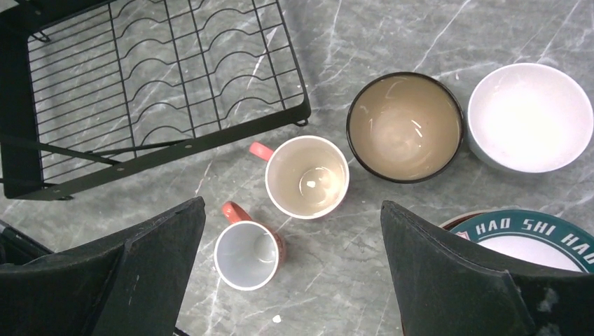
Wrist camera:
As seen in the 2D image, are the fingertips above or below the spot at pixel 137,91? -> below
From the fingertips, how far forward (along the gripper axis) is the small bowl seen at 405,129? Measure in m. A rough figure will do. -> 0.20 meters
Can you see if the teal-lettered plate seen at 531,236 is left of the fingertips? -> no
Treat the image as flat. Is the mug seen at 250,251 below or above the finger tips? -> below
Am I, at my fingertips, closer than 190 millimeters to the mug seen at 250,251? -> no
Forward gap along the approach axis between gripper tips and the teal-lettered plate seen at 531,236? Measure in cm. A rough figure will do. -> 6 centimeters
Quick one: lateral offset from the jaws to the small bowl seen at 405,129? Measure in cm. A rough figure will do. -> right by 13 centimeters
